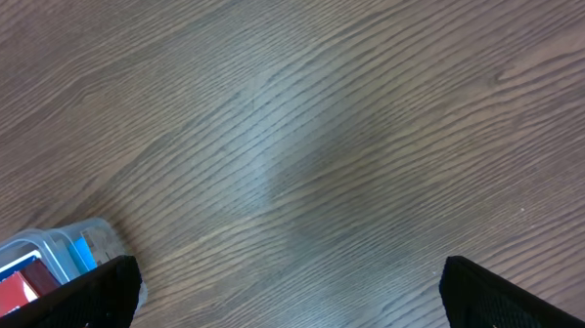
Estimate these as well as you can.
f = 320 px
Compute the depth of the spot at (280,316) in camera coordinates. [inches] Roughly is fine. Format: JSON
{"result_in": 14}

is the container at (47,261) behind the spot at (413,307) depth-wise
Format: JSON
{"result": false}

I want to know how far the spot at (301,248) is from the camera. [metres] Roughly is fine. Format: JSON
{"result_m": 0.36}

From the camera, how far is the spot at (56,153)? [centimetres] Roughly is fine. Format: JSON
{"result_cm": 35}

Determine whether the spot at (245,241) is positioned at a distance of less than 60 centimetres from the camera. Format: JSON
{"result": true}

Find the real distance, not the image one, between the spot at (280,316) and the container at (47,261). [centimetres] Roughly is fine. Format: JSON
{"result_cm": 24}

